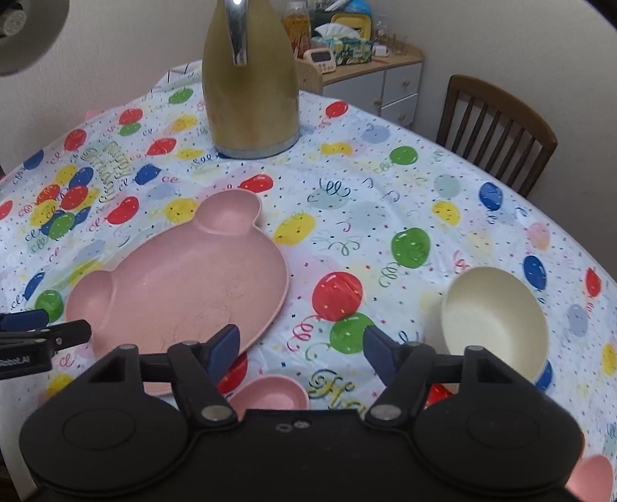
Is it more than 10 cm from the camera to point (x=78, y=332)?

yes

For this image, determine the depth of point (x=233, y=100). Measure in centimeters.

31.5 cm

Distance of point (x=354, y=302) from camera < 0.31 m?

yes

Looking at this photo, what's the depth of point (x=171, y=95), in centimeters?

43.5 cm

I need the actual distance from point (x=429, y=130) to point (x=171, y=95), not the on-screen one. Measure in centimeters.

93.8 cm

